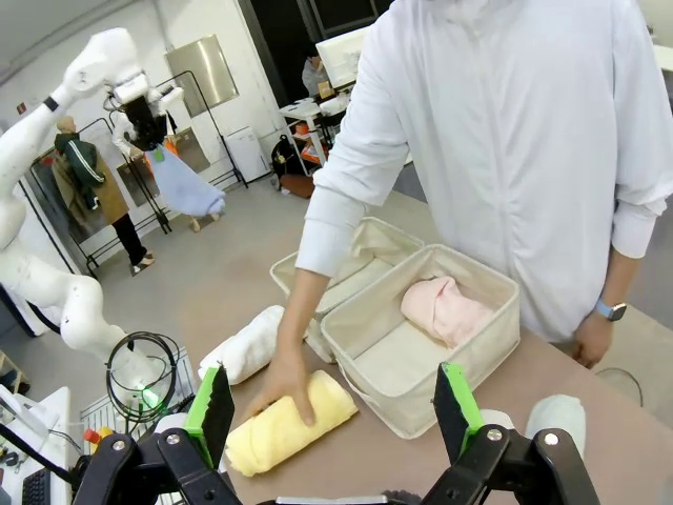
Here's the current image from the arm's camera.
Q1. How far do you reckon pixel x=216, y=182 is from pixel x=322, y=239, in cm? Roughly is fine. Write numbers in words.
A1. Four hundred seventeen centimetres.

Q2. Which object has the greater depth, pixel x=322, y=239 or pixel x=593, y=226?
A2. Pixel x=322, y=239.

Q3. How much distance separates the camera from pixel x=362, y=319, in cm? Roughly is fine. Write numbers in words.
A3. Seventy centimetres.

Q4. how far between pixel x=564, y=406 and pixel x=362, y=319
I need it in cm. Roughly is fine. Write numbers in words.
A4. Thirty-eight centimetres.

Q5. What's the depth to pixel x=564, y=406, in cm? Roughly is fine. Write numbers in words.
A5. Forty-six centimetres.

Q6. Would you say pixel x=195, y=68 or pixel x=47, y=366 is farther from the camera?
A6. Pixel x=195, y=68.

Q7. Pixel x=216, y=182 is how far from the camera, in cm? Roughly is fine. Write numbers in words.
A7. Four hundred forty-two centimetres.

